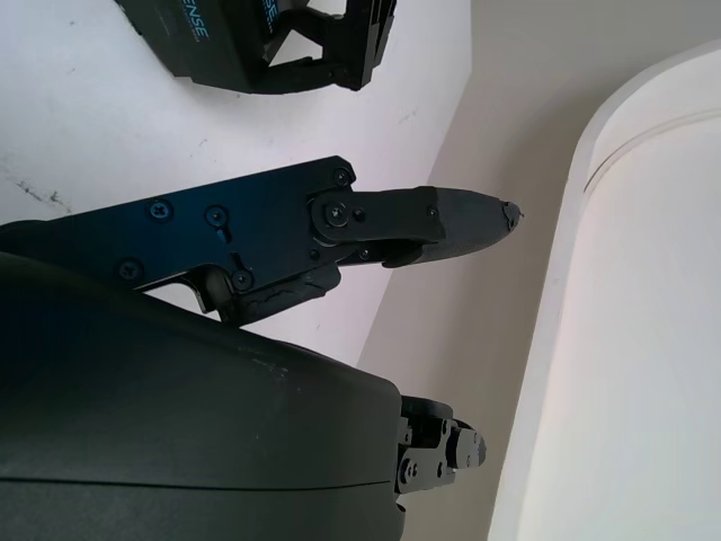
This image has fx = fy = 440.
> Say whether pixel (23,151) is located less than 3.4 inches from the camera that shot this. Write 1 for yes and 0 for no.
0
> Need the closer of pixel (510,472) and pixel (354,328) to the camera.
Pixel (510,472)
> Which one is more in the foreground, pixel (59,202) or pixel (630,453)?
Pixel (59,202)
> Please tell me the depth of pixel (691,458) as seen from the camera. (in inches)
24.6 inches
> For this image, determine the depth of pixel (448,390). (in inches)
29.7 inches
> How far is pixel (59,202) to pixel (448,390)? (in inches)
25.5 inches
